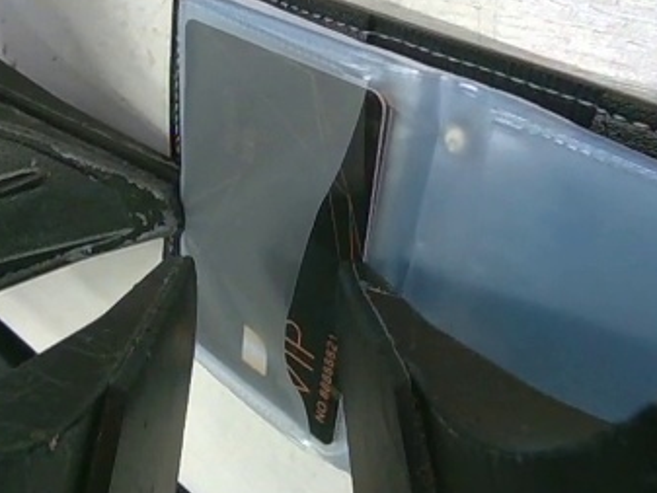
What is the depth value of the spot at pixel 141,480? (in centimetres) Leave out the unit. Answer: 9.1
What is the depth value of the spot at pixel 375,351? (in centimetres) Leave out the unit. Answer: 10.1
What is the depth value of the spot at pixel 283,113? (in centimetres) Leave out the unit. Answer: 15.1
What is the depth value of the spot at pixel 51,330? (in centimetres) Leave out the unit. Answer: 28.4
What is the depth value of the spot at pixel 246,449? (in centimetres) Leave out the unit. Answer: 21.6
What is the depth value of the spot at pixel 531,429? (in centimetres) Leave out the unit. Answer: 7.3
